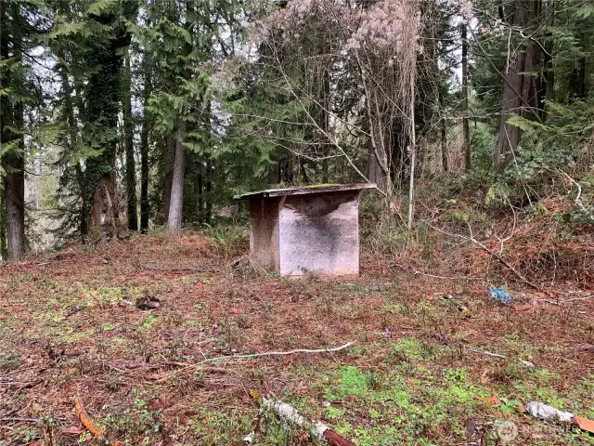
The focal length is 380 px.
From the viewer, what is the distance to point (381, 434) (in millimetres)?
2057

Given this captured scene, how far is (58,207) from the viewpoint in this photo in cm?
1310

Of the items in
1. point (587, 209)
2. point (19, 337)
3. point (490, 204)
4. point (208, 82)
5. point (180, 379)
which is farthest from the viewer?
point (208, 82)

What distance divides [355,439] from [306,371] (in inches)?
33.6

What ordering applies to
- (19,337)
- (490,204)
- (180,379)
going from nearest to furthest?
(180,379), (19,337), (490,204)

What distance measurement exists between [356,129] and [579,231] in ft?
17.2

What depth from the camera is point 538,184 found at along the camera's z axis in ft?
23.5

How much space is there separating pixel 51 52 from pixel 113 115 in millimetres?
1939

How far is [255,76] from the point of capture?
10.4 meters

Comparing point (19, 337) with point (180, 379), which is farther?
point (19, 337)

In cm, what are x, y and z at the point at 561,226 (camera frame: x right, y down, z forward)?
(406, 5, 577)

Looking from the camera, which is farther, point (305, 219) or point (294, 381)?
point (305, 219)

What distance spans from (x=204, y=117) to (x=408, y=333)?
8.67 m

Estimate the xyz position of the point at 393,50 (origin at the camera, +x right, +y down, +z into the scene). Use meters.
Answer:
(1.92, -3.41, 7.45)

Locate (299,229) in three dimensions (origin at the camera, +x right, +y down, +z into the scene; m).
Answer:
(0.04, 0.10, 6.39)

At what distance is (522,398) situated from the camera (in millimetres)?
2412

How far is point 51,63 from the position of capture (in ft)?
34.9

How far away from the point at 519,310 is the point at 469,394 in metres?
2.28

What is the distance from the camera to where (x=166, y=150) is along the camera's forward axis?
13.9m

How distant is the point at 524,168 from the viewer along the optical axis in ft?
23.4

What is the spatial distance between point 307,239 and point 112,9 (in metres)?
7.87

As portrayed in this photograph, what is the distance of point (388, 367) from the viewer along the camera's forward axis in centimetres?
288

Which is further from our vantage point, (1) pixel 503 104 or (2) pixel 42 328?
(1) pixel 503 104
